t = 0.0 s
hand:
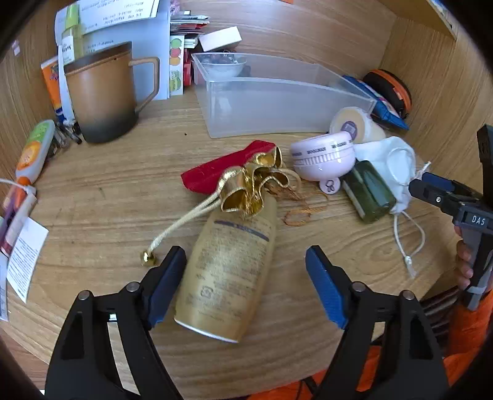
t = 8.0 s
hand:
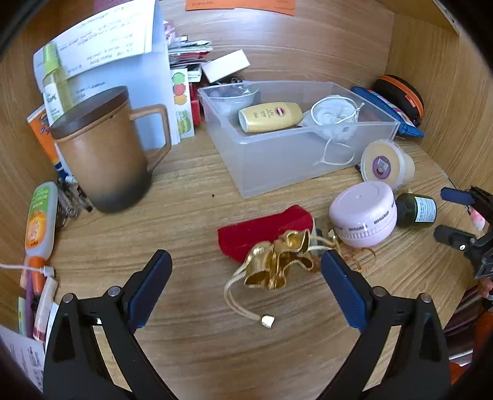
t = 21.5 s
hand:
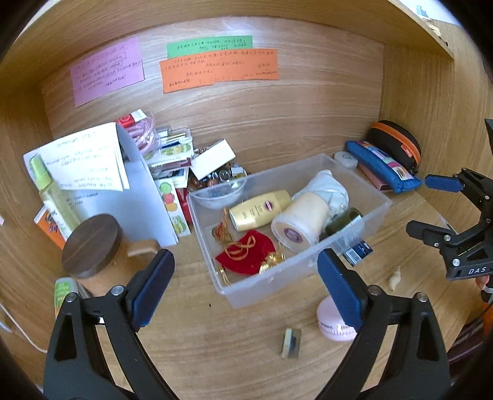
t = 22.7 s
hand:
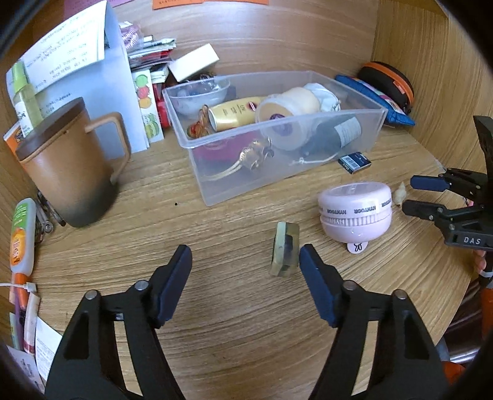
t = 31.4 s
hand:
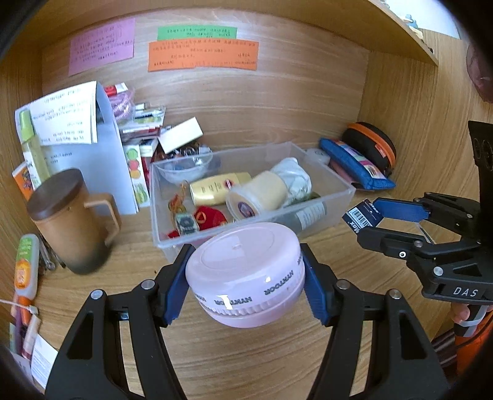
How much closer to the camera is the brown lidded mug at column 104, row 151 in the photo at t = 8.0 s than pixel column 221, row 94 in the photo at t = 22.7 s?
120 mm
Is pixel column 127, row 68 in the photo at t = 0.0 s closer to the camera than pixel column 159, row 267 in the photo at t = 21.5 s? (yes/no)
no
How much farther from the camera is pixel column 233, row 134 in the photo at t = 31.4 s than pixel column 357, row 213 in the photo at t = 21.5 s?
149 mm
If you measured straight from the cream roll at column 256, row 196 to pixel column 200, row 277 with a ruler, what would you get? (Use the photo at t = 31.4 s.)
151 mm
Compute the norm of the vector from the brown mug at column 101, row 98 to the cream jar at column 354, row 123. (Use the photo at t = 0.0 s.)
296 mm
